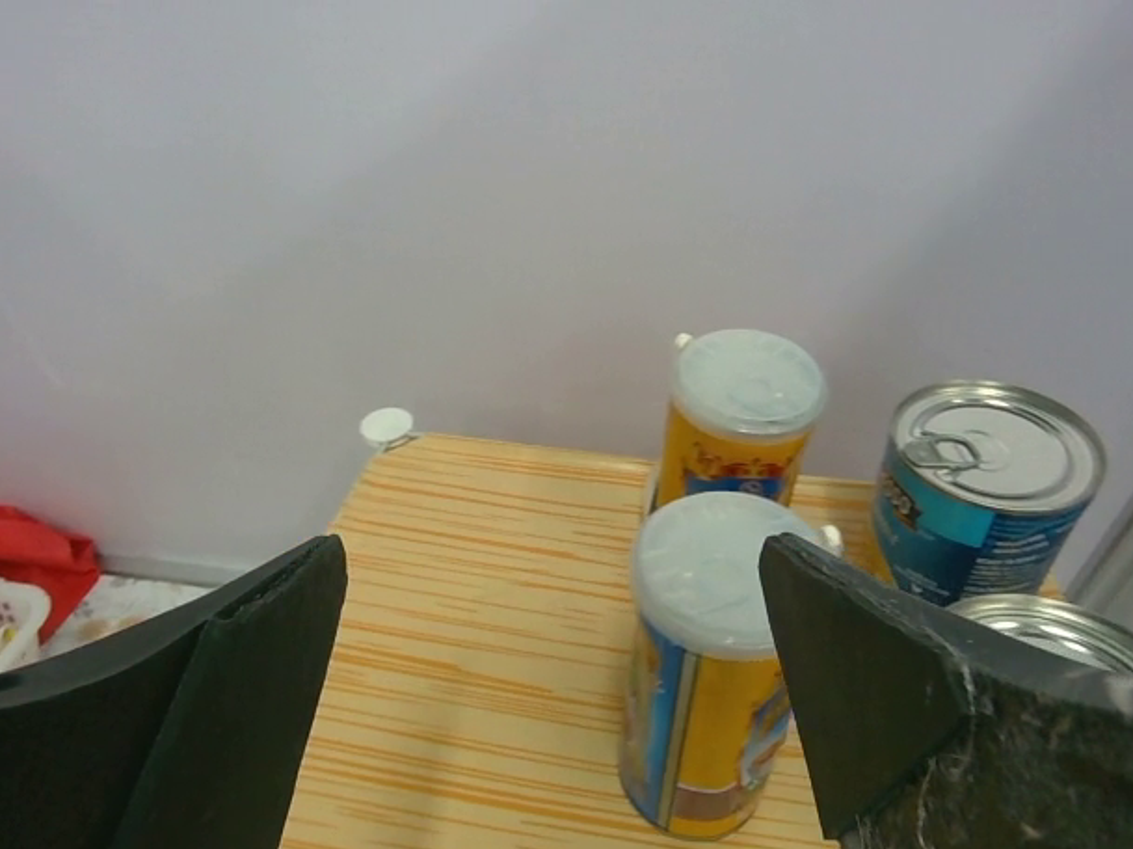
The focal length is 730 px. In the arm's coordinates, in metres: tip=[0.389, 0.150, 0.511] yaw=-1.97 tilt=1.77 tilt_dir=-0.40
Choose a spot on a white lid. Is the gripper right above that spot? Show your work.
White lid: pixel (696, 550)
Where the gripper would land: below the image
Offset right in the image ≈ 0.048 m
Offset up in the image ≈ 0.065 m
Image right, in the arm's axes = (cos(yaw), sin(yaw)) = (cos(-1.97), sin(-1.97)) = (-0.389, -0.921)
Image up, in the arm's axes = (-sin(yaw), cos(yaw)) = (0.921, -0.389)
Move = offset right × image right + offset up × image up = 0.048 × (-0.389, -0.921) + 0.065 × (0.921, -0.389) = (0.041, -0.069) m
Target = tip + move = (0.389, 0.150) + (0.041, -0.069) = (0.430, 0.081) m
Distance to move = √(0.041² + (-0.069)²) = 0.080 m
Lined up (within 0.02 m)? 0.080 ≥ 0.02, so no
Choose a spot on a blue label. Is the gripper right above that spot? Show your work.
Blue label: pixel (949, 548)
Where the gripper would land: below the image
Offset right in the image ≈ 0.173 m
Offset up in the image ≈ 0.119 m
Image right, in the arm's axes = (cos(yaw), sin(yaw)) = (cos(-1.97), sin(-1.97)) = (-0.389, -0.921)
Image up, in the arm's axes = (-sin(yaw), cos(yaw)) = (0.921, -0.389)
Move = offset right × image right + offset up × image up = 0.173 × (-0.389, -0.921) + 0.119 × (0.921, -0.389) = (0.042, -0.206) m
Target = tip + move = (0.389, 0.150) + (0.042, -0.206) = (0.431, -0.056) m
Distance to move = √(0.042² + (-0.206)²) = 0.210 m
Lined up (within 0.02 m)? 0.210 ≥ 0.02, so no
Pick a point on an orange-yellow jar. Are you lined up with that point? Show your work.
Orange-yellow jar: pixel (746, 390)
Where the gripper would land: below the image
Offset right in the image ≈ 0.081 m
Offset up in the image ≈ 0.153 m
Image right, in the arm's axes = (cos(yaw), sin(yaw)) = (cos(-1.97), sin(-1.97)) = (-0.389, -0.921)
Image up, in the arm's axes = (-sin(yaw), cos(yaw)) = (0.921, -0.389)
Move = offset right × image right + offset up × image up = 0.081 × (-0.389, -0.921) + 0.153 × (0.921, -0.389) = (0.109, -0.134) m
Target = tip + move = (0.389, 0.150) + (0.109, -0.134) = (0.498, 0.016) m
Distance to move = √(0.109² + (-0.134)²) = 0.173 m
Lined up (within 0.02 m)? 0.173 ≥ 0.02, so no
